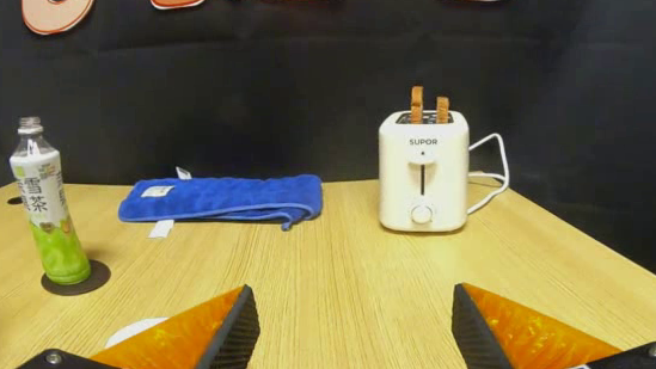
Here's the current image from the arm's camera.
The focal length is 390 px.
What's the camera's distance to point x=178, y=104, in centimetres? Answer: 81.7 cm
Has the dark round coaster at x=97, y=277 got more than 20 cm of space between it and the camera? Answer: yes
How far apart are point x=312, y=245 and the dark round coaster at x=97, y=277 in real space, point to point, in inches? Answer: 13.0 in
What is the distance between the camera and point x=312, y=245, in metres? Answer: 0.603 m
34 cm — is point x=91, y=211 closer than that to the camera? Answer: no
